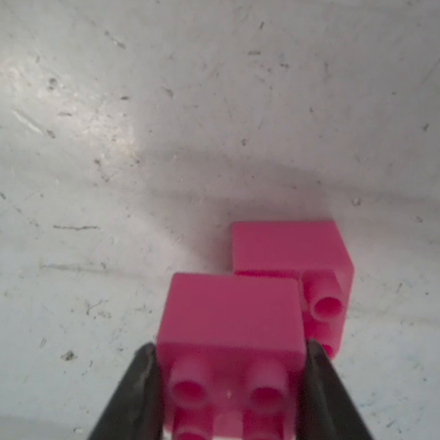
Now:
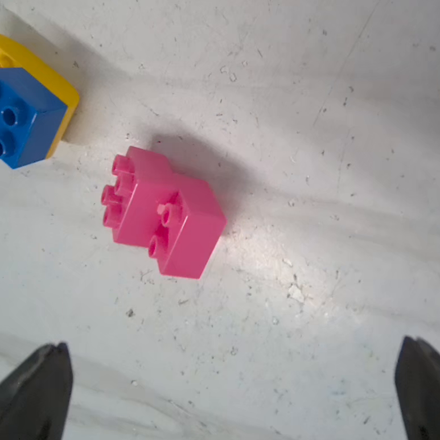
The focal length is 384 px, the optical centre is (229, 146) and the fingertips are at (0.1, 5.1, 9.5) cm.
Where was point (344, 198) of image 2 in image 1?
[439, 193]
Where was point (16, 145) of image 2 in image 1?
out of view
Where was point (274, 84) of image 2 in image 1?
[372, 2]
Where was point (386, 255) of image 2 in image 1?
out of view
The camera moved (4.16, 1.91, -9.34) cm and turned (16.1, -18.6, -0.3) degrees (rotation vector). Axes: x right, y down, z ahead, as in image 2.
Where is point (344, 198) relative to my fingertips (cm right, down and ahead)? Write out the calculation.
Same point in image 1: (439, 193)
Lens distortion: small
Corrected for the turn = (439, 193) rotated by (-16.1, 18.6, 0.3) degrees = (680, 347)
Parallax in x = 680 - 344 = 336 px
Pixels from centre = 680 - 229 = 451 px
Depth = (focal length * move right - pixels from centre * move ahead) / parallax = (384 * 4.16 - 451 * (-9.34)) / 336 = (1597.44 - (-4212.34)) / 336 = 5809.78 / 336 = 17.3 cm
Right of the camera = (x - centre x) * depth / focal length = (344 - 229) * 17.3 / 384 = 5.2 cm
Down from the camera = (y - centre y) * depth / focal length = (198 - 146) * 17.3 / 384 = 2.3 cm
From the fingertips = (right, down, depth) - fingertips = (5.2, 2.3, 17.3) - (0.1, 5.1, 9.5) = (5.1, -2.8, 7.8) cm
Between the fingers? no
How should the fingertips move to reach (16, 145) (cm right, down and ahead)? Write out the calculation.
Same point in image 1: out of view, so can't triangulate
Depth by eye ≈ 17.3 cm
Right of the camera = (x - centre x) * depth / focal length = (16 - 229) * 17.3 / 384 = -9.6 cm
Down from the camera = (y - centre y) * depth / focal length = (145 - 146) * 17.3 / 384 = 0.0 cm
From the fingertips = (right, down, depth) - fingertips = (-9.6, 0.0, 17.3) - (0.1, 5.1, 9.5) = (-9.7, -5.1, 7.8) cm
Between the fingers? no
